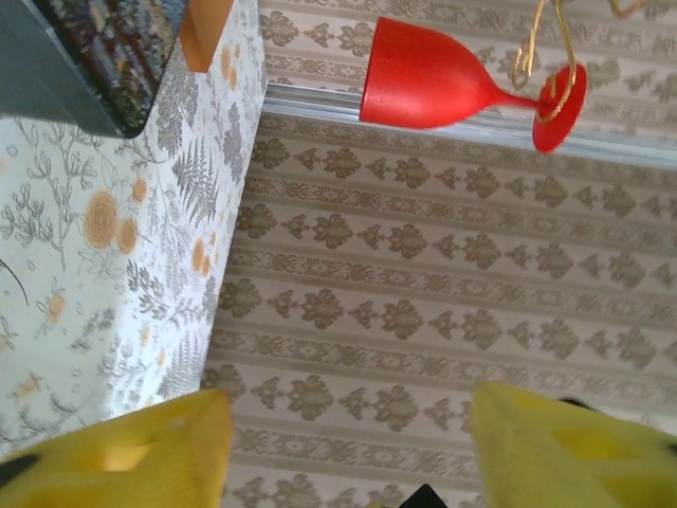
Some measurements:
**Question:** Could you tell me how far apart the point at <331, 445> and the point at <316, 428> really are?
A: 1.3 inches
B: 0.6 inches
**Answer:** A

**Question:** Could you tell me how far apart the point at <239, 51> and the point at <537, 391> really are?
A: 17.2 inches
B: 26.9 inches
**Answer:** B

**Question:** Could you tell me how far apart the point at <236, 464> and the point at <208, 466> really are?
A: 64.1 inches
B: 38.4 inches
C: 23.0 inches
D: 107.0 inches
**Answer:** C

**Question:** is the point at <537, 391> further away than 10 inches from cam
A: No
B: Yes
**Answer:** B

**Question:** From where the camera sits, does the point at <331, 445> lie nearer than the point at <208, 466>?
A: No
B: Yes
**Answer:** A

